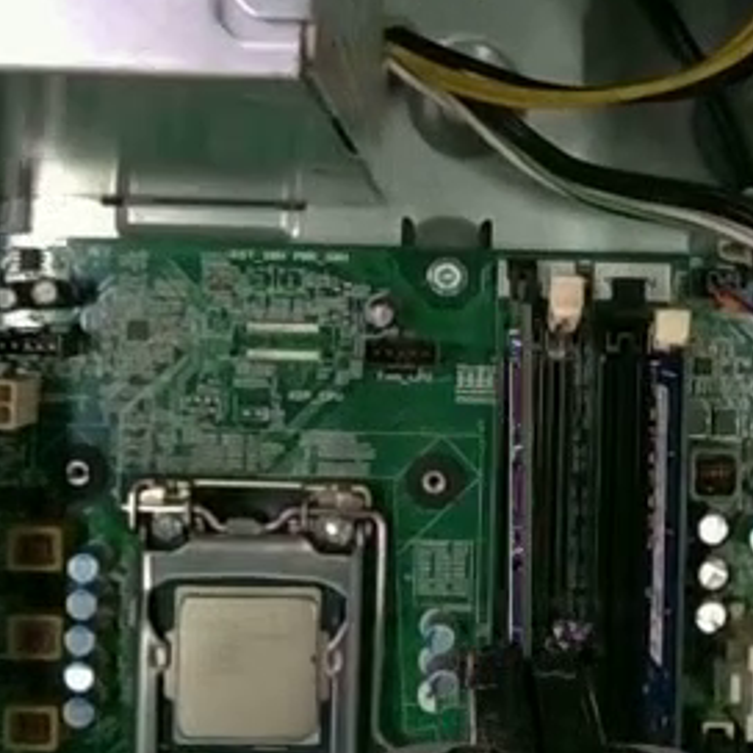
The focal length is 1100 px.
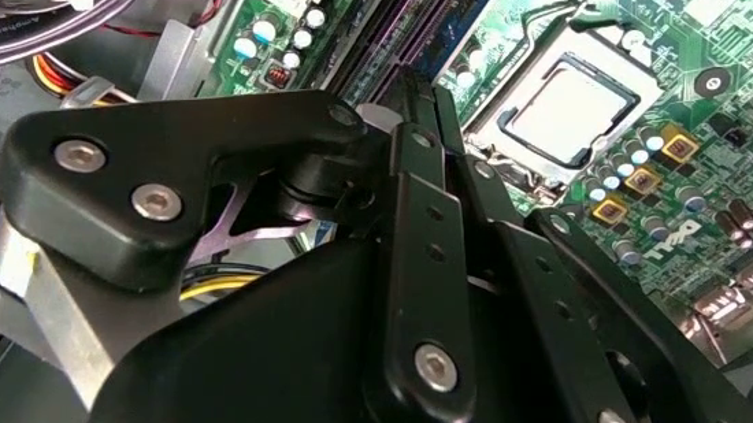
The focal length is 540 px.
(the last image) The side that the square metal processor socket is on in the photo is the right.
